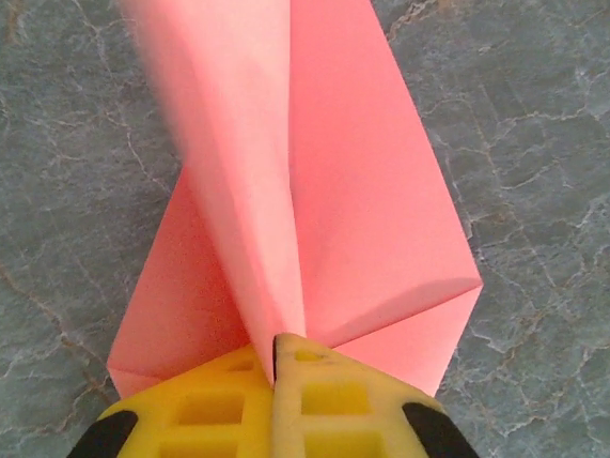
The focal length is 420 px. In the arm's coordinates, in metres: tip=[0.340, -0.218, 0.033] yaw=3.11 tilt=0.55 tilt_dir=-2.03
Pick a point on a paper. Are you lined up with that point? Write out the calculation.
Paper: at (329, 232)
Spot straight below the gripper: (262, 334)
Error right in the picture ≈ 0.018 m
Error up in the picture ≈ 0.028 m
Picture right, in the arm's axes = (cos(yaw), sin(yaw)) = (cos(3.11), sin(3.11)) = (-1.000, 0.032)
Picture up, in the arm's axes = (-sin(yaw), cos(yaw)) = (-0.032, -1.000)
Move = error right × picture right + error up × picture up = 0.018 × (-1.000, 0.032) + 0.028 × (-0.032, -1.000) = (-0.019, -0.027) m
Target = tip + move = (0.340, -0.218) + (-0.019, -0.027) = (0.321, -0.245) m
Length of the move = √((-0.019)² + (-0.027)²) = 0.033 m
Lined up (within 0.02 m)? 0.033 ≥ 0.02, so no
